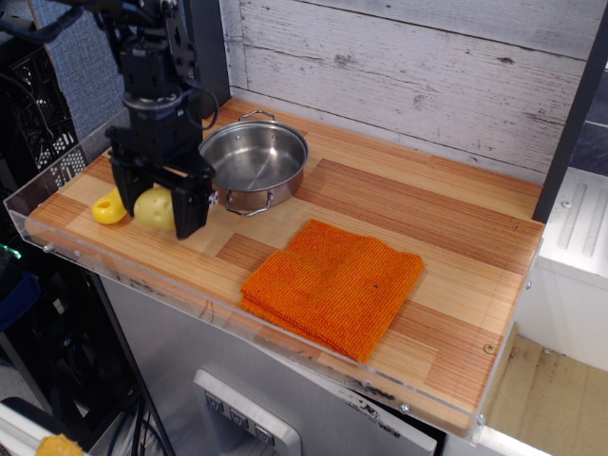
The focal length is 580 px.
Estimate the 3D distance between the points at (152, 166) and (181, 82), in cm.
7.8
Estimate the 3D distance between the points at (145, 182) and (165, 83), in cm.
10.9
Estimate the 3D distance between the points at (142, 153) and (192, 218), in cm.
6.1
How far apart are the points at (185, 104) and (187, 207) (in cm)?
7.4
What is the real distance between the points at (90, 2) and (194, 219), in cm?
17.7
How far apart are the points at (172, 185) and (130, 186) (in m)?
0.045
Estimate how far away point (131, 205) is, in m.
0.462
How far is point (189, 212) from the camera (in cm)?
42.1
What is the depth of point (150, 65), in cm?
37.1
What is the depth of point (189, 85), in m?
0.414
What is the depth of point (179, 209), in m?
0.423
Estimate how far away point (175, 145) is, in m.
0.418
